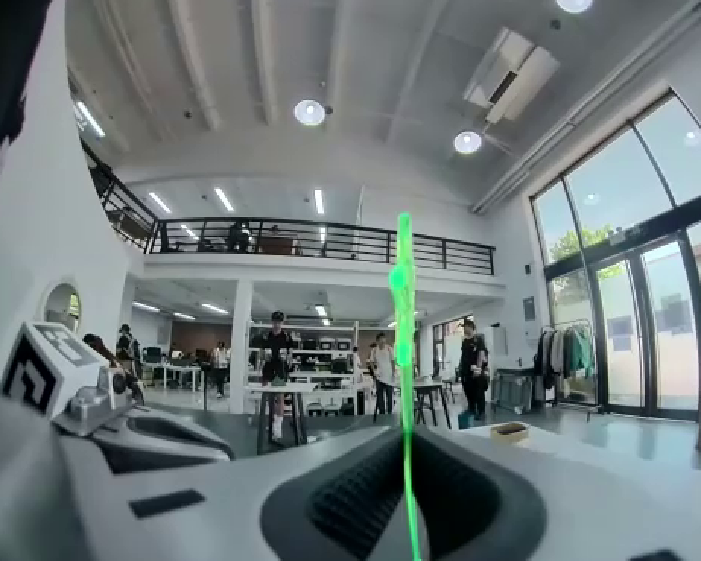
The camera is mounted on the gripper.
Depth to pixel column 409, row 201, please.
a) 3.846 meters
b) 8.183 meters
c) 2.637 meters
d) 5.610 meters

d

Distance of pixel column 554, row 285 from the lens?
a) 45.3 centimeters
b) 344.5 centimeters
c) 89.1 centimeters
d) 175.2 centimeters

b

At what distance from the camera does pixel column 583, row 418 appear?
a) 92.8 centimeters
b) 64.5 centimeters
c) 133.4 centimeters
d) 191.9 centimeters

d

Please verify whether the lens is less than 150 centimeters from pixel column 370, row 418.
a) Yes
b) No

b

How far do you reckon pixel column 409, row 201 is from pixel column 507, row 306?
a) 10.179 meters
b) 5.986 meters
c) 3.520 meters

c

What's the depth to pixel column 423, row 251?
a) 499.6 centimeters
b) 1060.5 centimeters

a

